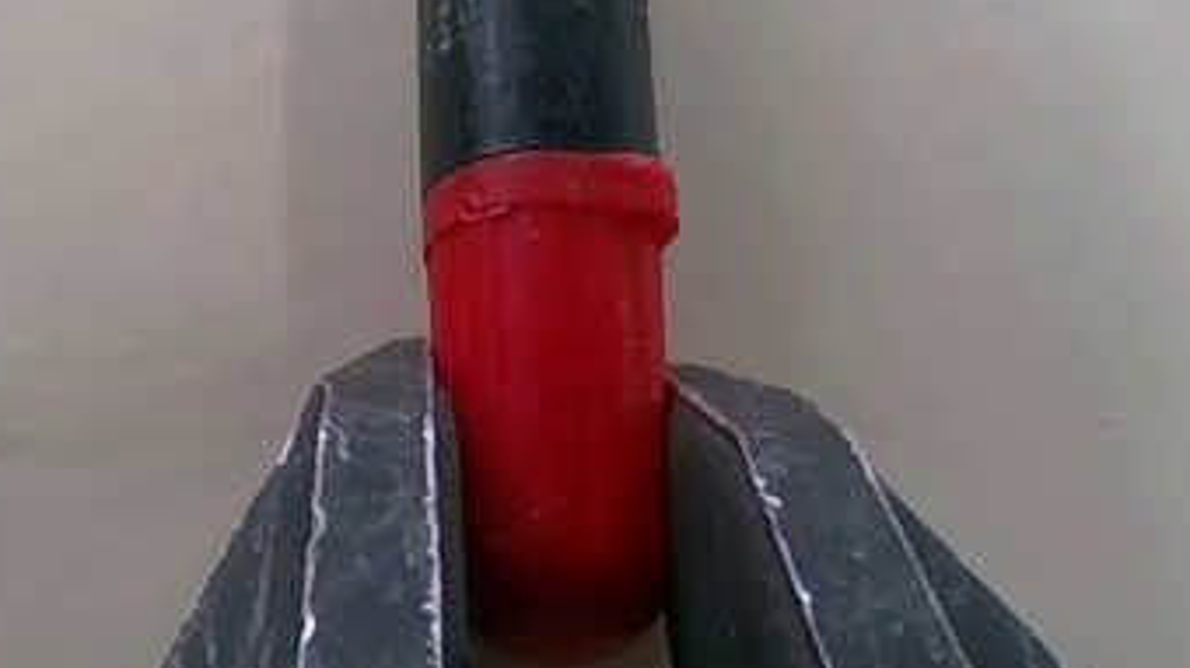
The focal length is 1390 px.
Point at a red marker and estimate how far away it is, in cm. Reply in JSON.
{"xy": [551, 218], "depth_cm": 8.9}
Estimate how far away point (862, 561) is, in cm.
6.9
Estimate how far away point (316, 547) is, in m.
0.07
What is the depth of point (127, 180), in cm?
10.8
